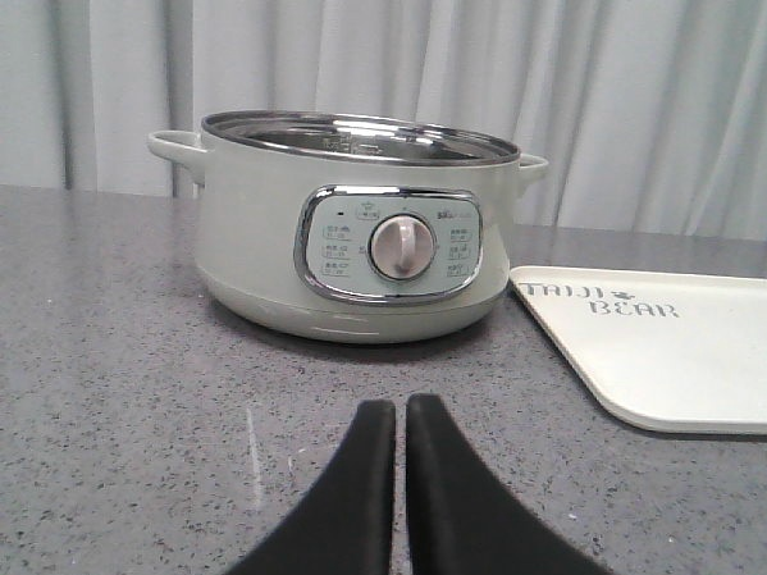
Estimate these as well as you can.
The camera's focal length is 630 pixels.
Measured sideways from the fingers, the position of the tray is 221 mm to the right.
The off-center distance of the pot from the gripper centerline is 16 mm to the left.
